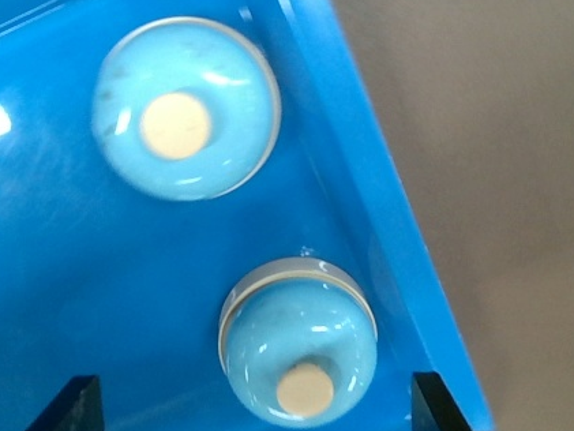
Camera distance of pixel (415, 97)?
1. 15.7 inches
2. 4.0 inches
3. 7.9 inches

3

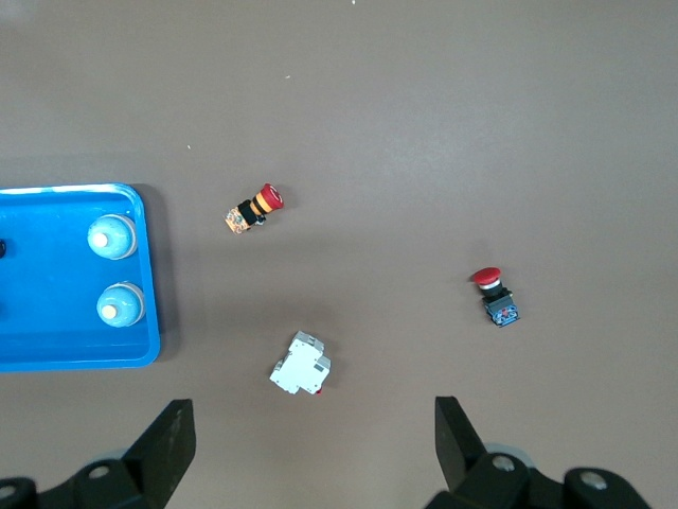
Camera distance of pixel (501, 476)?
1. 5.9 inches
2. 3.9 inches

2

